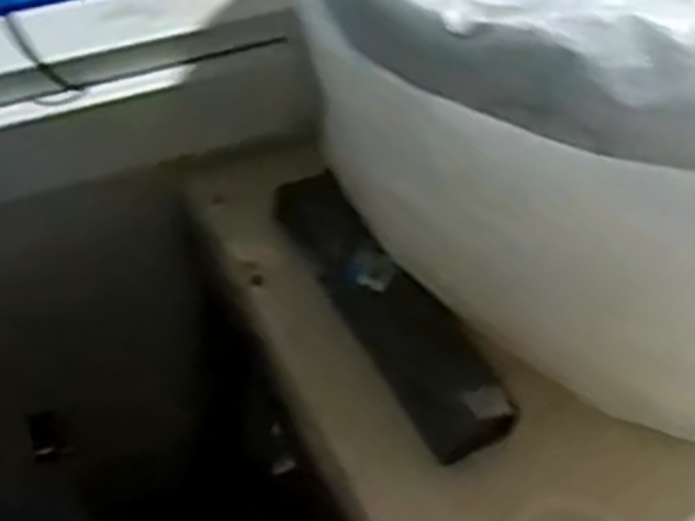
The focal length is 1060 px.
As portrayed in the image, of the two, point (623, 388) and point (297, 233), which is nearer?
point (623, 388)

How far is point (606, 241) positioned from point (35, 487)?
648mm

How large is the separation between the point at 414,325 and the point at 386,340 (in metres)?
0.020

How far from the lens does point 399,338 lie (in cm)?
62.9

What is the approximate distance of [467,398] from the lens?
1.944 feet

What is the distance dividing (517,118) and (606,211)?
61mm

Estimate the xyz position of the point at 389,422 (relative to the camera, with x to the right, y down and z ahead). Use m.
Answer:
(0.024, 0.093, 0.608)

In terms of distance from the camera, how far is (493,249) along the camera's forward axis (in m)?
0.485

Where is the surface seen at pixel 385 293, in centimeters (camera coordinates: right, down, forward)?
(2.3, 2.0, 63.7)

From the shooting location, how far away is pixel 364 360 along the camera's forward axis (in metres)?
0.635

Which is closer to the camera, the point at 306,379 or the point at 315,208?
the point at 306,379

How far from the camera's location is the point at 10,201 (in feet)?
2.090

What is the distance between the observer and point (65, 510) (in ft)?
3.065

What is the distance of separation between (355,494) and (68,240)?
26.6cm

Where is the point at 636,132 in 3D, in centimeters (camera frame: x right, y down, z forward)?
(9.1, -4.0, 34.1)

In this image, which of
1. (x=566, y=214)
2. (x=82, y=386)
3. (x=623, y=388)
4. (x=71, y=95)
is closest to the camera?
(x=566, y=214)

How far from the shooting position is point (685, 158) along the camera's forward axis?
34.1 centimetres

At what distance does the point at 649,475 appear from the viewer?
61.0cm

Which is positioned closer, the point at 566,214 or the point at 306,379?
the point at 566,214

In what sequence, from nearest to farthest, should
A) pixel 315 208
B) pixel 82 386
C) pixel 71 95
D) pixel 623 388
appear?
pixel 623 388, pixel 71 95, pixel 315 208, pixel 82 386

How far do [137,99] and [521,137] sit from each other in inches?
12.15

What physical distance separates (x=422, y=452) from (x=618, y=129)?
29.8 centimetres

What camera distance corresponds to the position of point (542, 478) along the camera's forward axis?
1.965ft
